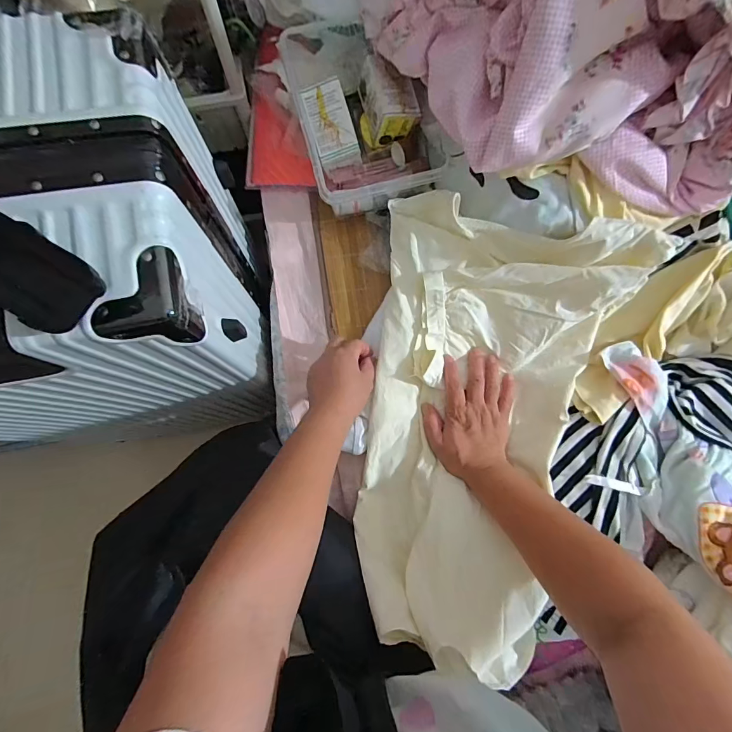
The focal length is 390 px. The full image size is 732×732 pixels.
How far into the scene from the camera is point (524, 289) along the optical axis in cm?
46.0

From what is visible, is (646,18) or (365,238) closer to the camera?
(646,18)

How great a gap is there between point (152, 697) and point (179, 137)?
0.411 meters

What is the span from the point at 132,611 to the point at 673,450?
63.3 cm

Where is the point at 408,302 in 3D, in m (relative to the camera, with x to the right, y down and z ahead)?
(0.056, -0.077, 0.497)

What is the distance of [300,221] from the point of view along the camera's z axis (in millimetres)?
570

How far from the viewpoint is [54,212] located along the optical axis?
297mm

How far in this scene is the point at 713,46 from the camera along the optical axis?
30.9cm

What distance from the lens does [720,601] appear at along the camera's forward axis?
0.351m

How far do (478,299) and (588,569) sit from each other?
31.1 cm

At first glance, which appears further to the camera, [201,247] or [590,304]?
[590,304]

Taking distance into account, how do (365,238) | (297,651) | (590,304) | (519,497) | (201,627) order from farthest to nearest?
(365,238) > (590,304) > (519,497) > (297,651) > (201,627)

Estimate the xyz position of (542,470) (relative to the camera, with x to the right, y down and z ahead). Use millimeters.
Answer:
(208, 123, 435)

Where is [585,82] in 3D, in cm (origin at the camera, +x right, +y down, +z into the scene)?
(19.2, -24.4, 34.6)

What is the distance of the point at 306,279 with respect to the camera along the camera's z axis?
1.843 ft

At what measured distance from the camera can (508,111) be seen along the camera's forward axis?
0.362 metres

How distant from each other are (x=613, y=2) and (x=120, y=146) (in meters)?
0.391

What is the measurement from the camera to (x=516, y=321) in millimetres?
473

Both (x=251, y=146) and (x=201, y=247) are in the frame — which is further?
(x=251, y=146)

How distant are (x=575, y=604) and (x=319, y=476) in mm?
248

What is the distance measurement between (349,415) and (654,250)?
1.179 feet

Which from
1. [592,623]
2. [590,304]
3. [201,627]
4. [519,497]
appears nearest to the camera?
[201,627]

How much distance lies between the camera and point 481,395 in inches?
18.51
